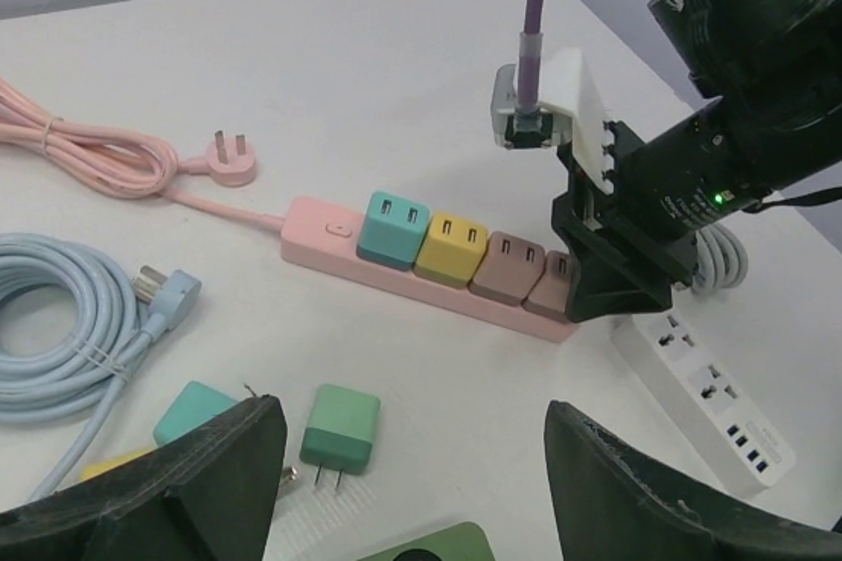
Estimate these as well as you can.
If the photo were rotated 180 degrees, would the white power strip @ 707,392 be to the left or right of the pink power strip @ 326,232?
left
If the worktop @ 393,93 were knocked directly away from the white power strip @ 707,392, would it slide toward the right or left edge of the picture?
left
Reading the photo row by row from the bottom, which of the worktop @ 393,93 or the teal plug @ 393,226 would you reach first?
the teal plug
